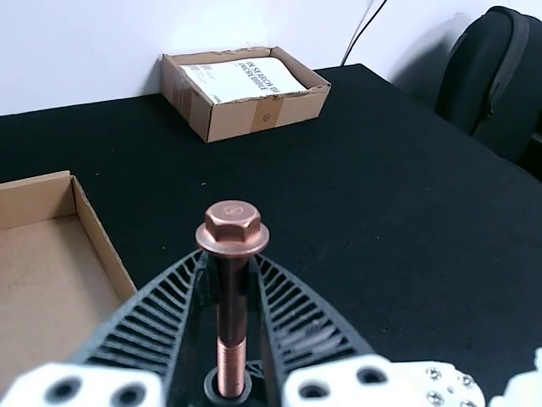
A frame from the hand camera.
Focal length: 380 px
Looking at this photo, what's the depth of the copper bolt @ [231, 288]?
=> 4.5 inches
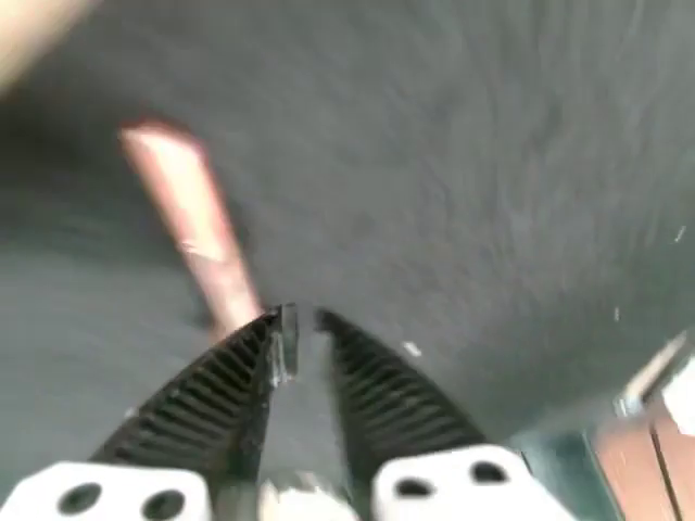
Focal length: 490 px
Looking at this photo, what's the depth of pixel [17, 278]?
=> 5.4 inches
